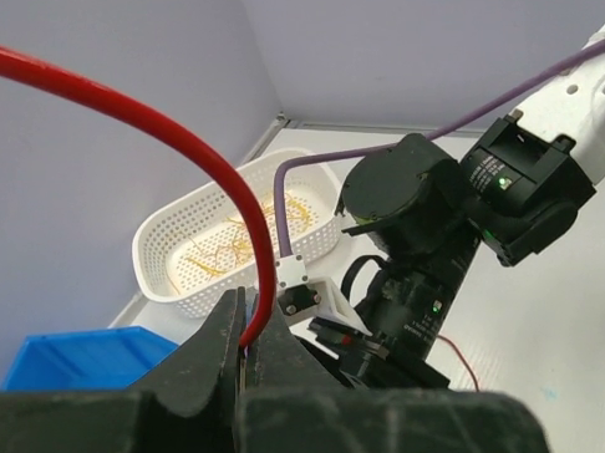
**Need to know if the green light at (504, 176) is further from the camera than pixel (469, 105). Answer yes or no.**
No.

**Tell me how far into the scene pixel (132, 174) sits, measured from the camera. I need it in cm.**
82.8 cm.

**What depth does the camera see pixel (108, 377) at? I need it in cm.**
73.6 cm.

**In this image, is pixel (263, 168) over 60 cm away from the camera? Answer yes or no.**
Yes.

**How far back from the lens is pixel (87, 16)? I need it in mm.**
714 mm.

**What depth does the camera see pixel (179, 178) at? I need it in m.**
0.924 m.

